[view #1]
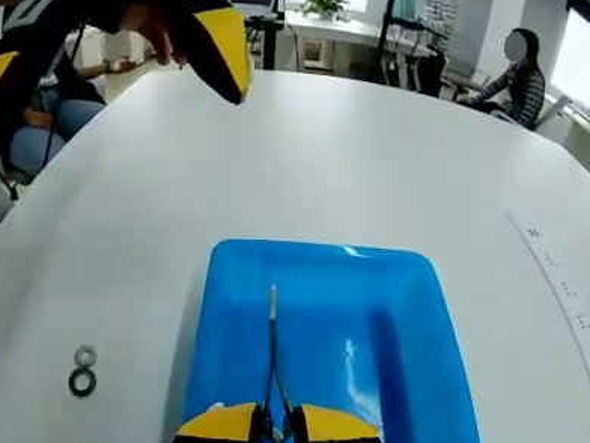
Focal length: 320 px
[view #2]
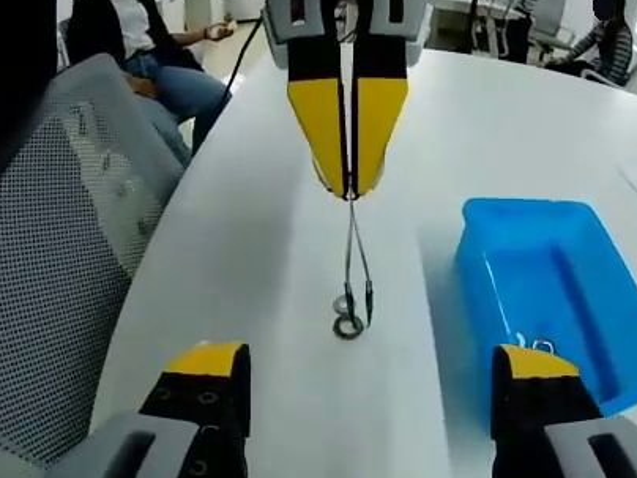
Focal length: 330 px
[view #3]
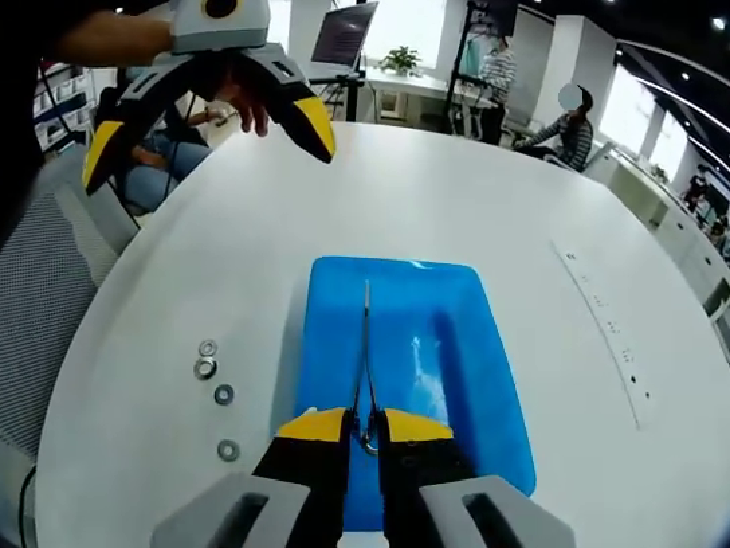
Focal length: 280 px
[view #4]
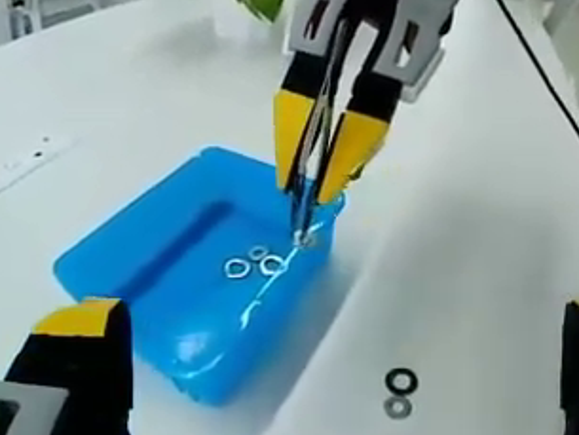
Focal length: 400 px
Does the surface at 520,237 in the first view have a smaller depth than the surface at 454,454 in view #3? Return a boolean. False
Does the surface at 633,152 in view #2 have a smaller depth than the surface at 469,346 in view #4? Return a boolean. False
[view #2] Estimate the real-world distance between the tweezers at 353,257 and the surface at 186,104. 1.083 m.
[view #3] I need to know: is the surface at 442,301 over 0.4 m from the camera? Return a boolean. False
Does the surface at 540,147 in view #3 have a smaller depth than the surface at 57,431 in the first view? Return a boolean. False
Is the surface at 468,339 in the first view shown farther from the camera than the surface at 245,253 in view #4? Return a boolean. False
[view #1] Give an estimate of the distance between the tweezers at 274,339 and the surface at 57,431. 0.145 m.
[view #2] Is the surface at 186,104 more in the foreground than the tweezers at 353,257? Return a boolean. False
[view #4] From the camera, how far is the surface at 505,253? 0.294 m.
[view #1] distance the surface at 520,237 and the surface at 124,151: 0.473 m.
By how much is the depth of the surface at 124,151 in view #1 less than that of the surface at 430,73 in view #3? 2.842 m.
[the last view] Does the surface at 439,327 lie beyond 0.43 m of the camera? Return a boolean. False
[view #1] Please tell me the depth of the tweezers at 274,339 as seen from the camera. 0.175 m.
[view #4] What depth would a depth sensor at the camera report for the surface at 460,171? 0.384 m.
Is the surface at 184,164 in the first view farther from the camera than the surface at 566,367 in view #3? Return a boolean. True
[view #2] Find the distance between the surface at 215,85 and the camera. 1.074 m.
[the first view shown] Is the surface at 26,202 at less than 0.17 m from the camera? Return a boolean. False
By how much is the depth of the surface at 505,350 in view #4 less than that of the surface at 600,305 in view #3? 0.042 m.
